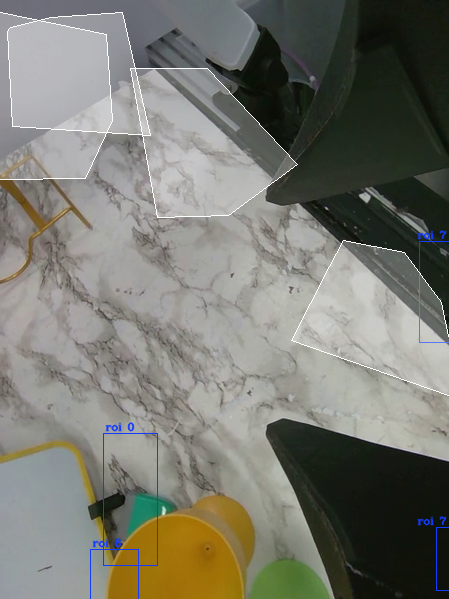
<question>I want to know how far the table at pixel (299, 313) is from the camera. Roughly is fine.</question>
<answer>I'd say 45 centimetres.</answer>
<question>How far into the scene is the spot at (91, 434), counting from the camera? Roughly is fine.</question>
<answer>That's 42 centimetres.</answer>
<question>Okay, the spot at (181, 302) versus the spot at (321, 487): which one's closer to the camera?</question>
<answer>Closer: the spot at (321, 487)</answer>
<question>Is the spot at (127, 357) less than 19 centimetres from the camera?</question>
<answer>no</answer>
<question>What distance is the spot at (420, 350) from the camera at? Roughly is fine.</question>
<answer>Close to 41 centimetres.</answer>
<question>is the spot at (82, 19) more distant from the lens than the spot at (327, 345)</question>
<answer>yes</answer>
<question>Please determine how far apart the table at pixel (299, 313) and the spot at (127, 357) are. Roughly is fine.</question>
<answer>22 centimetres</answer>
